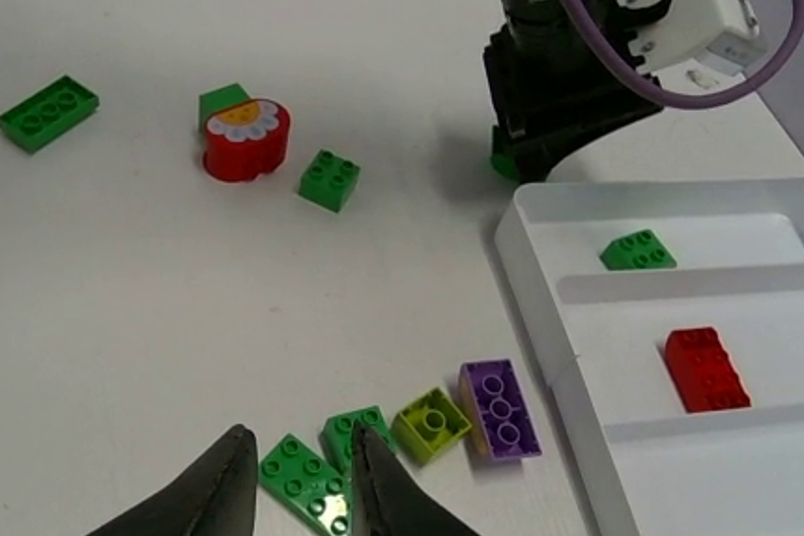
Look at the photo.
**Question:** If someone behind the camera can't find the green brick at column 36, row 122, should I say check to the left or right of the red lego at column 703, row 374?
**Answer:** left

**Question:** Would nudging the camera rightward bring the red lego at column 703, row 374 closer to the middle of the view?
**Answer:** yes

**Question:** If the camera were pointing due north, would the green brick at column 36, row 122 be west or east of the green square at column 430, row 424?
**Answer:** west

